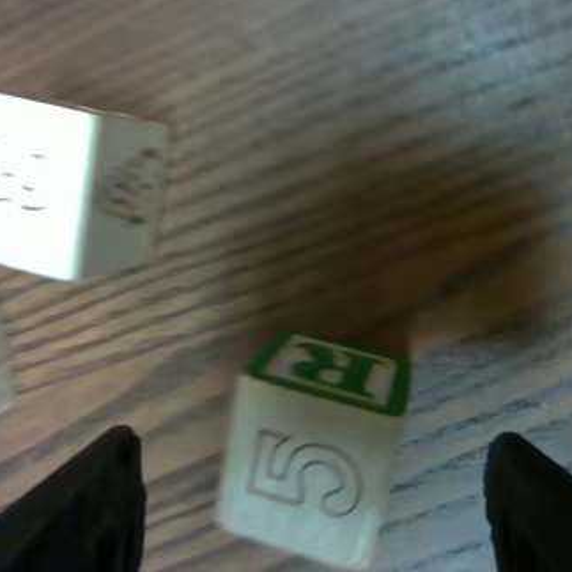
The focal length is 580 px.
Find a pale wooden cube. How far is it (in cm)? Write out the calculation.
Pixel: (55, 167)
Edge pixels: (32, 272), (63, 105)
Apparent size = sqrt((63 - 32)**2 + (272 - 105)**2) = 170 px
Real size ~ 3.1 cm
Distance from the camera = focal length * real size / apparent size = 580 * 3.1 / 170 = 10.6 cm
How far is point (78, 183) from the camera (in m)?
0.100
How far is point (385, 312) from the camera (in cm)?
12.4
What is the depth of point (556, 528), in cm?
6.8
